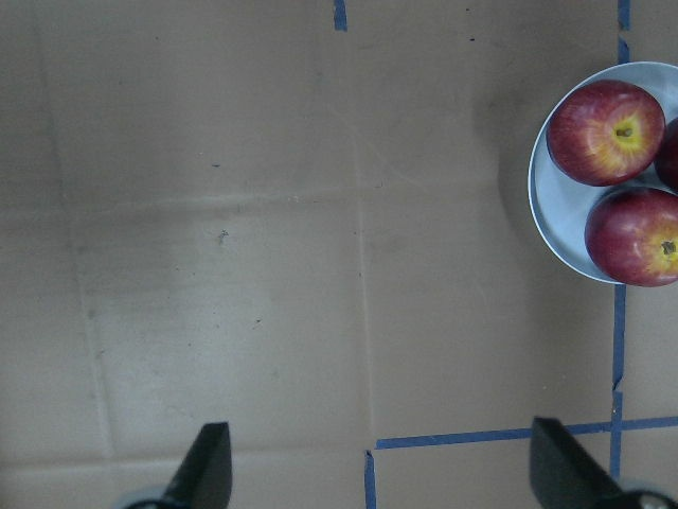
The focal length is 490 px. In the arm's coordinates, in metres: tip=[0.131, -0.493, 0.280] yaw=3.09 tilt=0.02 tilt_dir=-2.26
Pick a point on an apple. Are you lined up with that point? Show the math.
Apple: pixel (606, 127)
Spot straight below the gripper: (351, 288)
Gap right in the picture ≈ 0.183 m
Gap up in the picture ≈ 0.127 m
Picture right, in the arm's axes = (cos(yaw), sin(yaw)) = (cos(3.09), sin(3.09)) = (-0.999, 0.052)
Picture up, in the arm's axes = (-sin(yaw), cos(yaw)) = (-0.052, -0.999)
Move = gap right · picture right + gap up · picture up = 0.183 · (-0.999, 0.052) + 0.127 · (-0.052, -0.999) = (-0.189, -0.117) m
New position = tip + move = (0.131, -0.493) + (-0.189, -0.117) = (-0.058, -0.610) m
Distance to move = √((-0.189)² + (-0.117)²) = 0.222 m
Lined up (within 0.02 m)? 0.222 ≥ 0.02, so no
